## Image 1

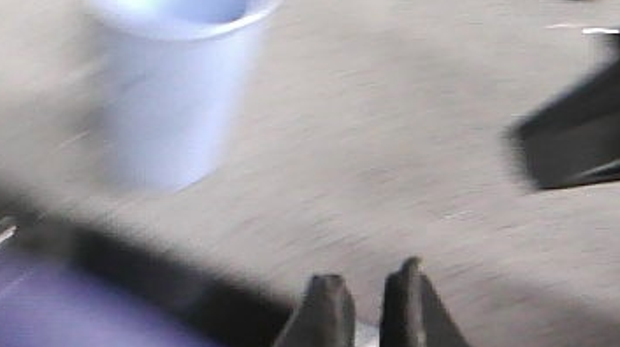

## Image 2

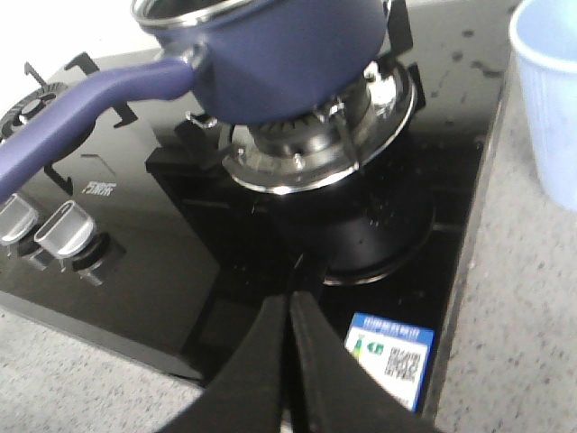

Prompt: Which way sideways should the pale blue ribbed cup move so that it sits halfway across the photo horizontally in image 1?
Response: right

